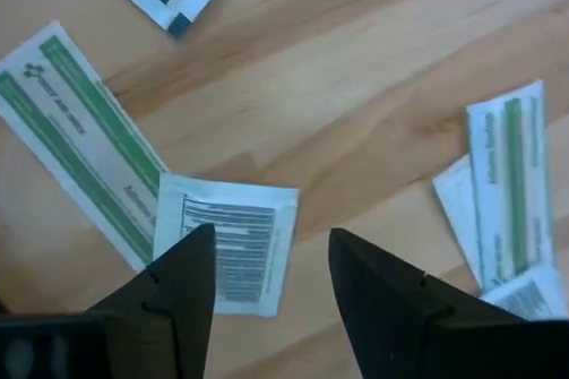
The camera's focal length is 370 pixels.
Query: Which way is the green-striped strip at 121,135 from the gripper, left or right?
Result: Left
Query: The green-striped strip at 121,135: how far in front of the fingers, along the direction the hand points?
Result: 1.1 inches
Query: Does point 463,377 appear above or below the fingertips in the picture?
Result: Below
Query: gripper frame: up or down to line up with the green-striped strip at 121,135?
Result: Up
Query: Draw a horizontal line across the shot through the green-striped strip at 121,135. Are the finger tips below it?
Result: Yes
